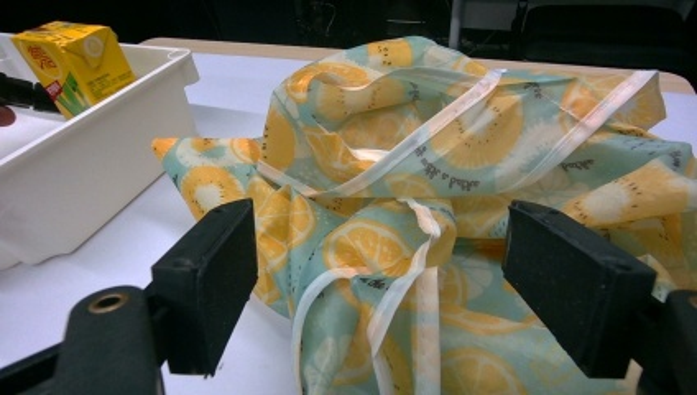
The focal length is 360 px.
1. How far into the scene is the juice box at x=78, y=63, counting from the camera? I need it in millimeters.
Approximately 264 millimeters
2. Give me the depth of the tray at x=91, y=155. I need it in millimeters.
Approximately 243 millimeters
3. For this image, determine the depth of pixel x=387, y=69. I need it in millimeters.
Approximately 179 millimeters
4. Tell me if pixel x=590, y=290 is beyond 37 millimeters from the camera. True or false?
True
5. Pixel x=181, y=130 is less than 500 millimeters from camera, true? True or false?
True
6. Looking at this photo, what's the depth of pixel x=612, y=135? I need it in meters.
Approximately 0.151 meters
